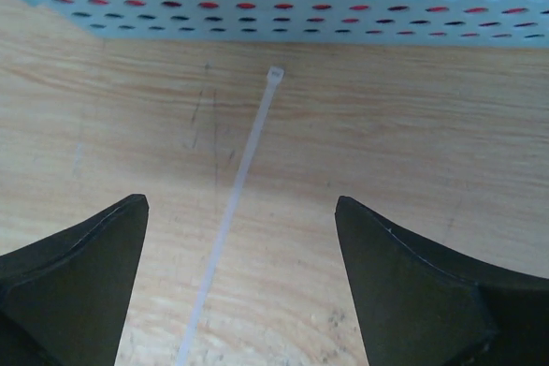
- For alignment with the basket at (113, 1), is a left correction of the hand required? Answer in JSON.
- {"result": true}
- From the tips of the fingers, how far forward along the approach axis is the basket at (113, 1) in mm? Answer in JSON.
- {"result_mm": 59}
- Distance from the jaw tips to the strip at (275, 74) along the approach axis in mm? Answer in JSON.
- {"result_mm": 79}
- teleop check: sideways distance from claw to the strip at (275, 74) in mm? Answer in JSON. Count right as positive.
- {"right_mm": 18}
